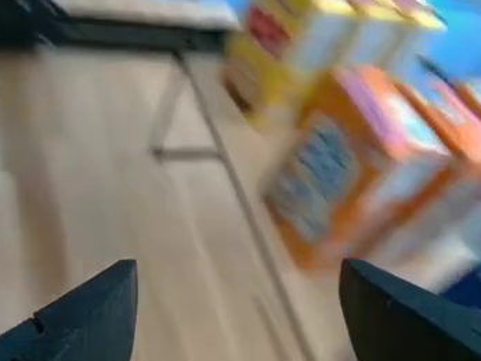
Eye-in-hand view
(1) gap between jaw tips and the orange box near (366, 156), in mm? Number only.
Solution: 165
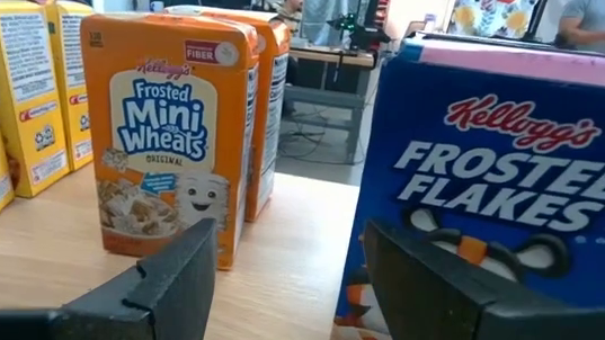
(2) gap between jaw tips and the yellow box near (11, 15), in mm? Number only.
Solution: 209
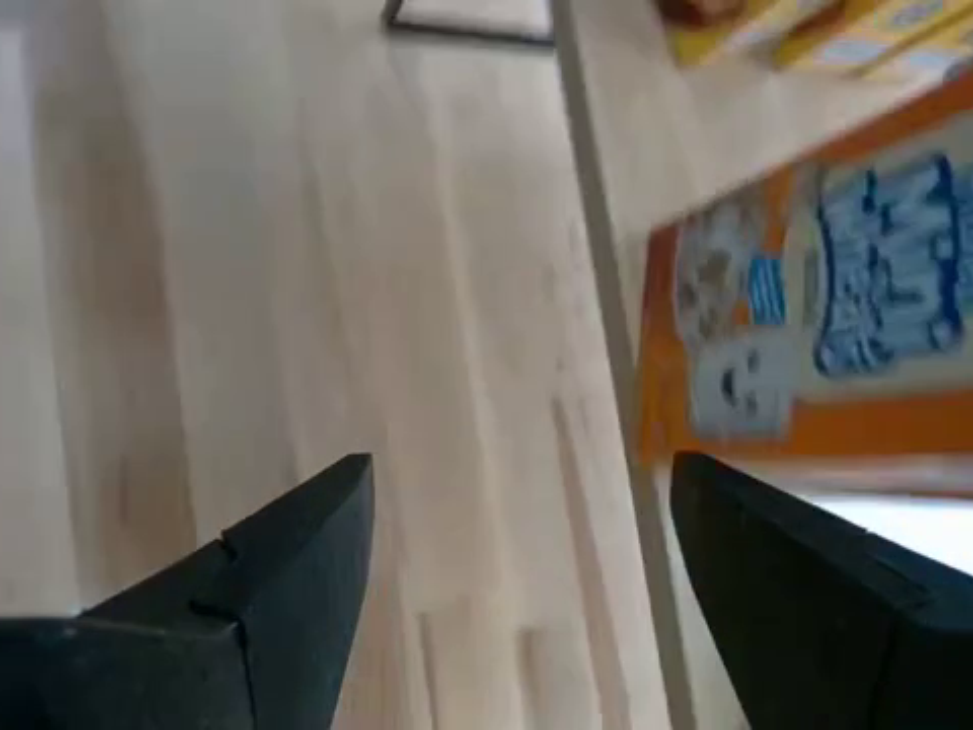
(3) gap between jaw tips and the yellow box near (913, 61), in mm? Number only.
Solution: 248
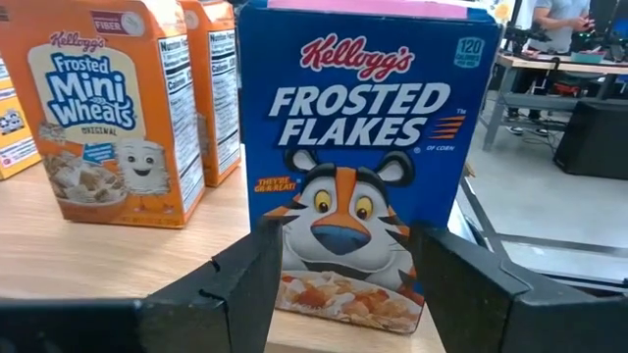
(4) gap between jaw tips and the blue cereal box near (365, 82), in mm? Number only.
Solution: 49
